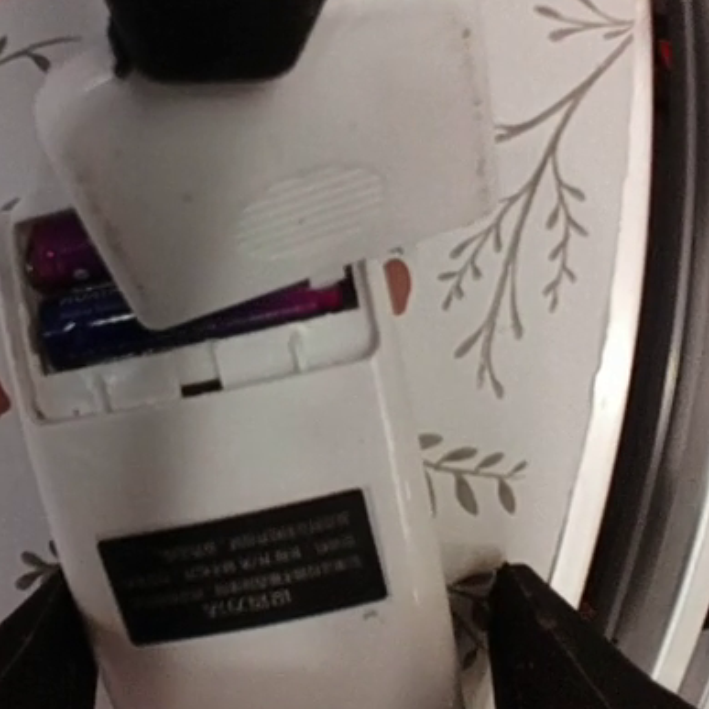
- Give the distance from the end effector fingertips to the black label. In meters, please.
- Roughly 0.022 metres.
